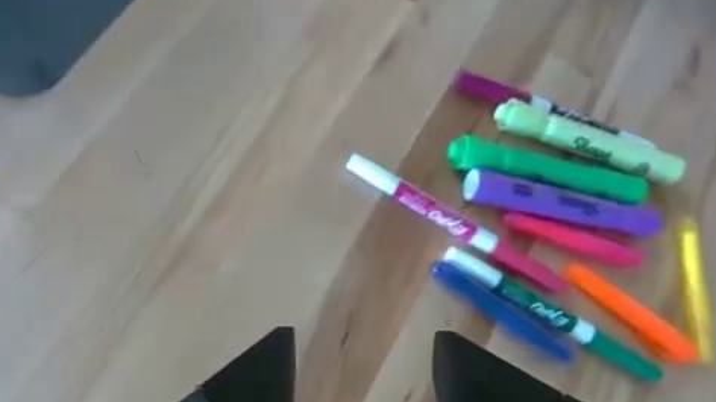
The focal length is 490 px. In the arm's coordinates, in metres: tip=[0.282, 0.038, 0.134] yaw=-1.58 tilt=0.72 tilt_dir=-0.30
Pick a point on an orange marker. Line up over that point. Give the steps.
Orange marker: pixel (678, 351)
Where the gripper would land: (285, 399)
Gap right in the image ≈ 0.219 m
Gap up in the image ≈ 0.027 m
Image right, in the arm's axes = (cos(yaw), sin(yaw)) = (cos(-1.58), sin(-1.58)) = (-0.009, -1.000)
Image up, in the arm's axes = (-sin(yaw), cos(yaw)) = (1.000, -0.009)
Move = gap right * image right + gap up * image up = 0.219 * (-0.009, -1.000) + 0.027 * (1.000, -0.009) = (0.025, -0.219) m
Target = tip + move = (0.282, 0.038) + (0.025, -0.219) = (0.307, -0.181) m
Distance to move = sqrt(0.025^2 + (-0.219)^2) = 0.220 m
Lined up already (within 0.02 m)? 0.220 >= 0.02, so no
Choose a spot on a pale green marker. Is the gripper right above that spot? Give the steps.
Pale green marker: pixel (524, 120)
Where the gripper would land: (285, 399)
Gap right in the image ≈ 0.129 m
Gap up in the image ≈ 0.153 m
Image right, in the arm's axes = (cos(yaw), sin(yaw)) = (cos(-1.58), sin(-1.58)) = (-0.009, -1.000)
Image up, in the arm's axes = (-sin(yaw), cos(yaw)) = (1.000, -0.009)
Move = gap right * image right + gap up * image up = 0.129 * (-0.009, -1.000) + 0.153 * (1.000, -0.009) = (0.152, -0.130) m
Target = tip + move = (0.282, 0.038) + (0.152, -0.130) = (0.434, -0.092) m
Distance to move = sqrt(0.152^2 + (-0.130)^2) = 0.200 m
Lined up (within 0.02 m)? 0.200 >= 0.02, so no
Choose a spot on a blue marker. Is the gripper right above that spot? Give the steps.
Blue marker: pixel (466, 287)
Where the gripper would land: (285, 399)
Gap right in the image ≈ 0.090 m
Gap up in the image ≈ 0.056 m
Image right, in the arm's axes = (cos(yaw), sin(yaw)) = (cos(-1.58), sin(-1.58)) = (-0.009, -1.000)
Image up, in the arm's axes = (-sin(yaw), cos(yaw)) = (1.000, -0.009)
Move = gap right * image right + gap up * image up = 0.090 * (-0.009, -1.000) + 0.056 * (1.000, -0.009) = (0.055, -0.091) m
Target = tip + move = (0.282, 0.038) + (0.055, -0.091) = (0.337, -0.053) m
Distance to move = sqrt(0.055^2 + (-0.091)^2) = 0.106 m
Lined up (within 0.02 m)? 0.106 >= 0.02, so no
